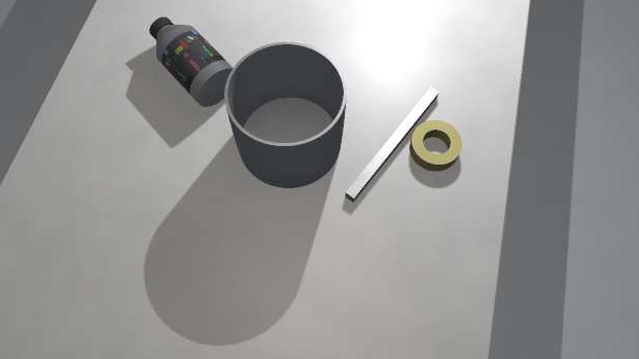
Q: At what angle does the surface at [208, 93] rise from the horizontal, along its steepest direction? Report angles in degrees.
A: 90
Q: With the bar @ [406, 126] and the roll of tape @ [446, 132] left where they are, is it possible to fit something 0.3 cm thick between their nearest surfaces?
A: yes
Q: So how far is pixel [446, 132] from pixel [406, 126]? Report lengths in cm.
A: 4.6
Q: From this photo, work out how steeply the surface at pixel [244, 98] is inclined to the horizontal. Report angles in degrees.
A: 89
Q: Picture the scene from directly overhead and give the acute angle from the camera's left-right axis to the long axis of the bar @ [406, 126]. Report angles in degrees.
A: 52
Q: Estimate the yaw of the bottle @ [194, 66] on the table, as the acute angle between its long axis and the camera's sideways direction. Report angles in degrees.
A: 48
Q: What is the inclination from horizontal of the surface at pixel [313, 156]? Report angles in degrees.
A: 90
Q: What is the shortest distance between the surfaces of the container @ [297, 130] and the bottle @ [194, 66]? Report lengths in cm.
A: 3.6
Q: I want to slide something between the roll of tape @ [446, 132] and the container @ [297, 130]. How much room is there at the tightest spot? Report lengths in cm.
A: 8.1
